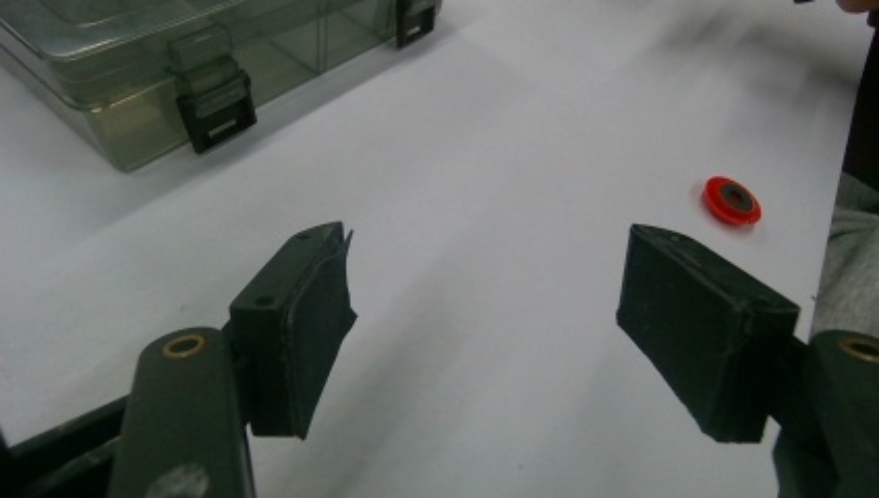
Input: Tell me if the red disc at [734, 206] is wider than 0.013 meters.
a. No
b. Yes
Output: b
